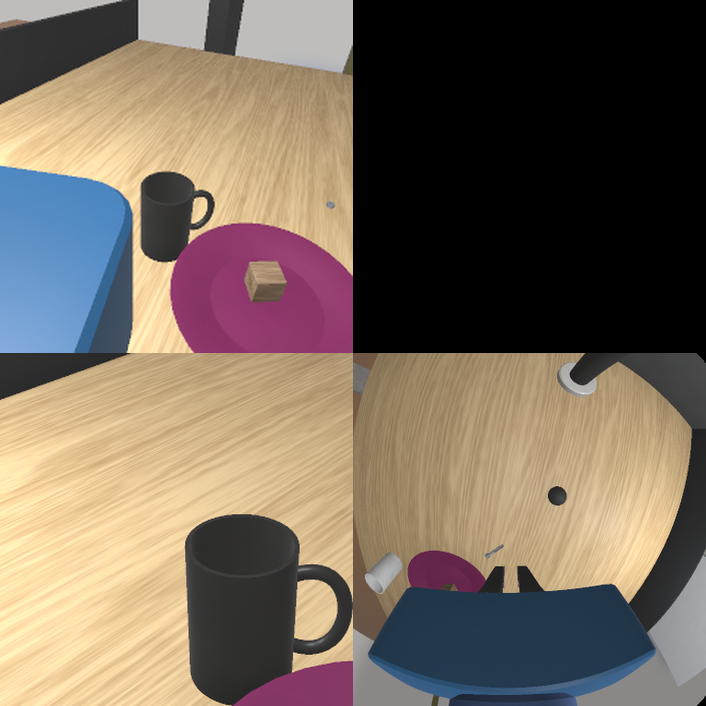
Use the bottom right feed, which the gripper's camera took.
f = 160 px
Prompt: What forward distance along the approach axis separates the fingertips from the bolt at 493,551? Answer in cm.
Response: 21.7 centimetres from the fingertips.

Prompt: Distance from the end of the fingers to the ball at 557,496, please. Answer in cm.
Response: I'd put it at 21.1 centimetres.

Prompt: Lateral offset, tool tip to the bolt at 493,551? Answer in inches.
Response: Roughly 1.6 inches left.

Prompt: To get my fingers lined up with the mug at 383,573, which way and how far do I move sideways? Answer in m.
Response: Maybe 0.333 metres left.

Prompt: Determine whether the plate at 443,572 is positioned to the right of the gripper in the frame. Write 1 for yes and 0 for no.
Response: 0

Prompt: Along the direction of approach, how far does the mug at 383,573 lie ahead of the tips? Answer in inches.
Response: Around 5.6 inches to go.

